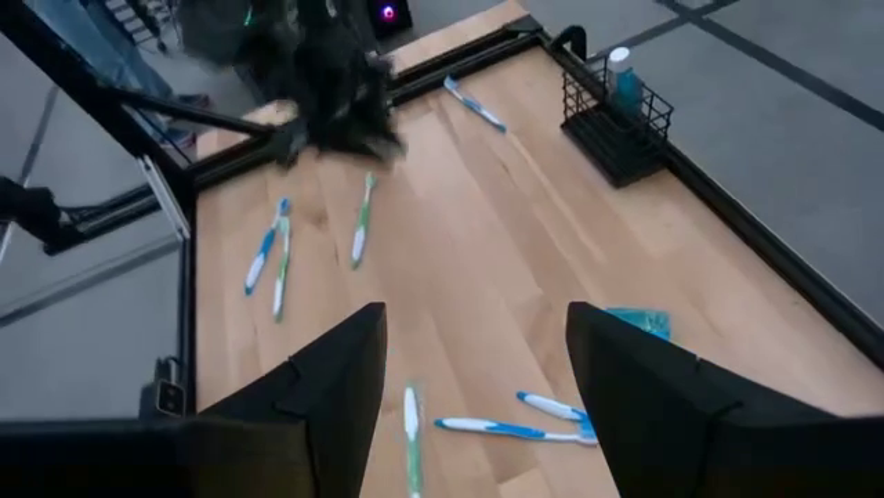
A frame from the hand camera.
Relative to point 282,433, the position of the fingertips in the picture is higher.
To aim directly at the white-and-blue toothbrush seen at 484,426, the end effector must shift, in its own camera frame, down.
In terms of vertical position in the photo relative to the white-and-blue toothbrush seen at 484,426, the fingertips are further up.
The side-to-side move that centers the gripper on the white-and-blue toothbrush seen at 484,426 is 3.7 centimeters right.
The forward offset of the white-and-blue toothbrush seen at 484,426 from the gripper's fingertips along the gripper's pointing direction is 28.3 centimeters.
